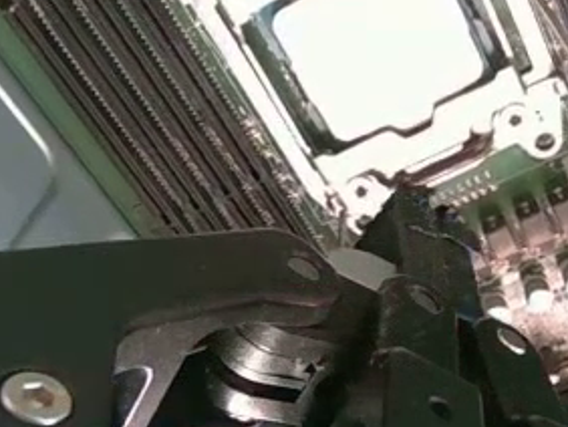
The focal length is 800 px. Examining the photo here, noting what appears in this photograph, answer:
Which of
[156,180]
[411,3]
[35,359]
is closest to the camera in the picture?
[35,359]

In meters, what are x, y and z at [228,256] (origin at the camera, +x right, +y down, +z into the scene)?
(-0.007, 0.006, 0.105)

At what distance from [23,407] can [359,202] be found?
162mm

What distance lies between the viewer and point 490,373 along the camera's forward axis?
0.107 meters

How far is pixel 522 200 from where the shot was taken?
0.227 metres

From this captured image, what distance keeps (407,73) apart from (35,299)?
139 millimetres

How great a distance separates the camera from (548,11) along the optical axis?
0.199 metres

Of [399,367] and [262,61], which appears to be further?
[262,61]

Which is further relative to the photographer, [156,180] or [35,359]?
[156,180]

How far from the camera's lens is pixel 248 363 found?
0.110 m

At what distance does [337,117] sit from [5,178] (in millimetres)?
84

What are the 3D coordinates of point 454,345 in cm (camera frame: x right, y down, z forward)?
(2.4, 1.8, 10.9)

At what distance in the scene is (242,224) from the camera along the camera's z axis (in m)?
0.238

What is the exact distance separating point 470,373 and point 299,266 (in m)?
0.029

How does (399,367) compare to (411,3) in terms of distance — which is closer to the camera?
(399,367)

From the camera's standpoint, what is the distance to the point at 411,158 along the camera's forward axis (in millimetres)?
217

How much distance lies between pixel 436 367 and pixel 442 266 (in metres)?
0.036

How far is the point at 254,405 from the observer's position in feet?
0.364

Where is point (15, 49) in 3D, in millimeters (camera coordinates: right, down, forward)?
(-69, -42, 219)

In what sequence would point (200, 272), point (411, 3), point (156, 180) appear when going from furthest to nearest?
point (156, 180), point (411, 3), point (200, 272)

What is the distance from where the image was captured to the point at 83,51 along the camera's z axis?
0.712 ft

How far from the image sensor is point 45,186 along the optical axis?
0.220 metres

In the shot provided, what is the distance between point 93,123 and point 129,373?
14.4cm
